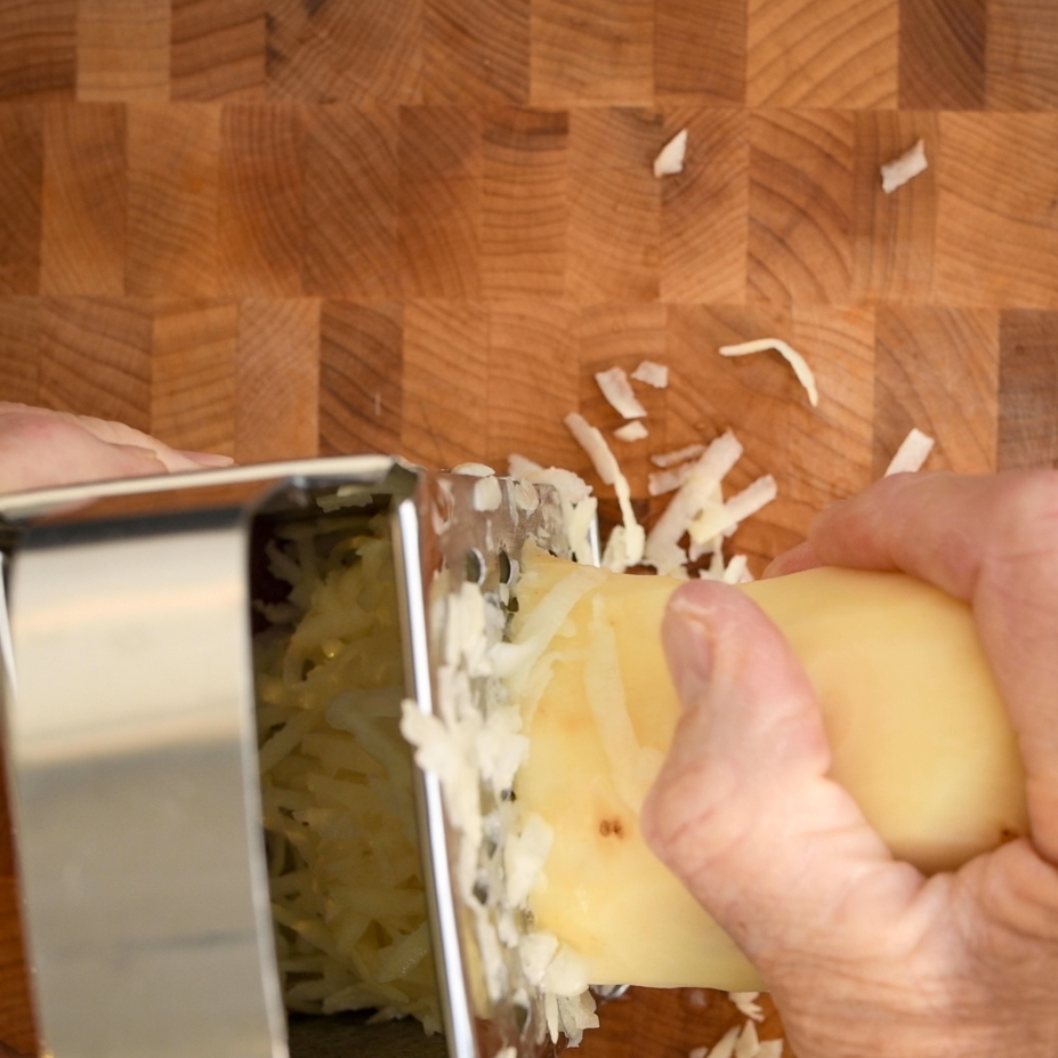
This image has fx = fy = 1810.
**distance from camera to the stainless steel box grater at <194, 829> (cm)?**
26.0 centimetres

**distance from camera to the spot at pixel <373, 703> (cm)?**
31.2 centimetres

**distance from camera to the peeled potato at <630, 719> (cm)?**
32.5 centimetres

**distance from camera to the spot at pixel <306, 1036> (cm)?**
32.9 centimetres

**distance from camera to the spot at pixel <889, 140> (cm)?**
45.6 centimetres

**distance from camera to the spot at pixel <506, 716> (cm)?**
32.4 centimetres

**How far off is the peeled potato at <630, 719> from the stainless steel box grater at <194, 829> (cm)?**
9.3 centimetres

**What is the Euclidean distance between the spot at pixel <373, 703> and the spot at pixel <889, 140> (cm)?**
23.2 centimetres

